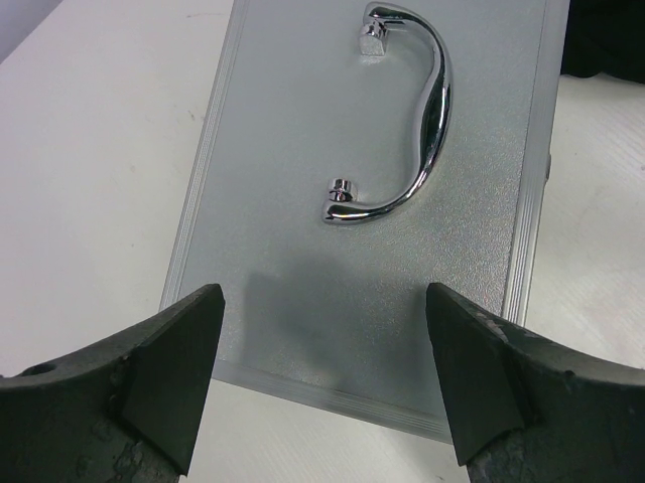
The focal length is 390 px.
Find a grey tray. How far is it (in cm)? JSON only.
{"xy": [326, 331], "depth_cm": 16.2}
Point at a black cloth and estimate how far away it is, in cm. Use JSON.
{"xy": [606, 29], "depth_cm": 28.4}
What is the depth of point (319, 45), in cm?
18.1
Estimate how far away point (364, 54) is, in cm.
17.5
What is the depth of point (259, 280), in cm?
17.1
